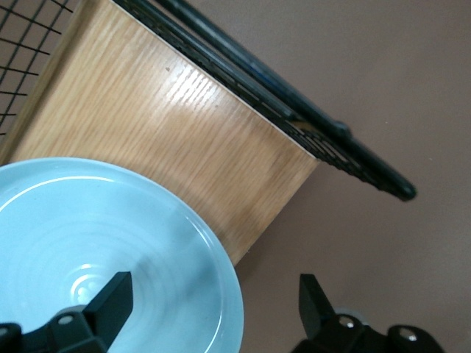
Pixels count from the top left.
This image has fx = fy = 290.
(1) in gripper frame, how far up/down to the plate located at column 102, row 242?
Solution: 2.1 cm up
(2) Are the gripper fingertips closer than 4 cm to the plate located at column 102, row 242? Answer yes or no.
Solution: no
